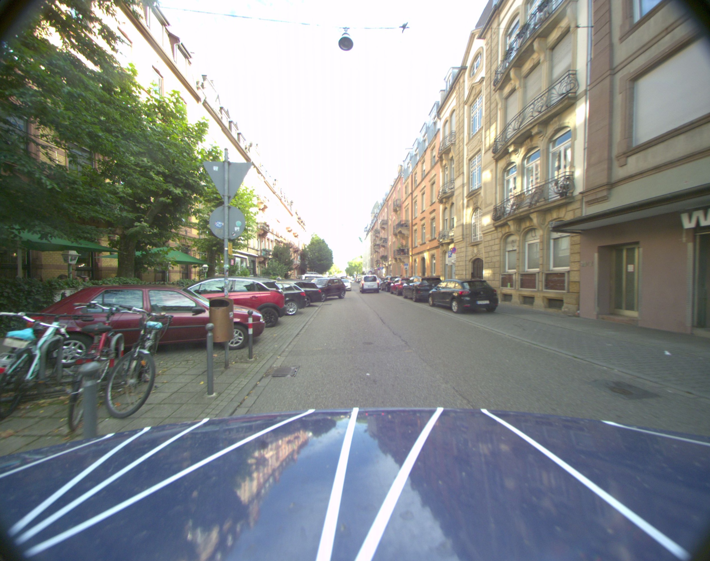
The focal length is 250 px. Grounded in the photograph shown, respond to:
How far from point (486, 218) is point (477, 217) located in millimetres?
1976

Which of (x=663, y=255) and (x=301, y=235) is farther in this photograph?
(x=301, y=235)

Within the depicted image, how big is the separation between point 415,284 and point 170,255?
43.4 feet

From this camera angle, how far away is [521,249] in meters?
11.8

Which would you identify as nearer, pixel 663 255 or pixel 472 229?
pixel 663 255

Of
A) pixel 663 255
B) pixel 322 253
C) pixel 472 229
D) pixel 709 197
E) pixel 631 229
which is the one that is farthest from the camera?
pixel 322 253

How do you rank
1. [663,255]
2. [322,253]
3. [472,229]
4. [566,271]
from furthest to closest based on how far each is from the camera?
[322,253]
[472,229]
[566,271]
[663,255]

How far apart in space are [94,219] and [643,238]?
1346cm

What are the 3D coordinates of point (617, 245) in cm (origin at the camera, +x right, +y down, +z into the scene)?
(780, -113, 744)

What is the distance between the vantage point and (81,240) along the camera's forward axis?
17.0 ft

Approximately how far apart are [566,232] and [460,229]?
944 cm

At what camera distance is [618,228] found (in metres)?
7.39

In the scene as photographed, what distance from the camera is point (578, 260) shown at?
8781 mm

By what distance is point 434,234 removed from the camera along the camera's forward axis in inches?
934

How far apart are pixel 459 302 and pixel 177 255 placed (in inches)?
578

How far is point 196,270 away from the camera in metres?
19.7

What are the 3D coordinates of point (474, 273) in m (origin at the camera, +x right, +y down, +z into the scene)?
(7.88, -0.63, 16.61)

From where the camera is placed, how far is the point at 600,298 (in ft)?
26.3

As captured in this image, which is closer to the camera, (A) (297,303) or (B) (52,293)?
(B) (52,293)

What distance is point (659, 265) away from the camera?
6.46 meters

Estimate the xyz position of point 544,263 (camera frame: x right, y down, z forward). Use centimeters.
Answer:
(783, -81, 1037)

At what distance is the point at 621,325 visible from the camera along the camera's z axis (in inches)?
289

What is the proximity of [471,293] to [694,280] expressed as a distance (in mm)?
5246
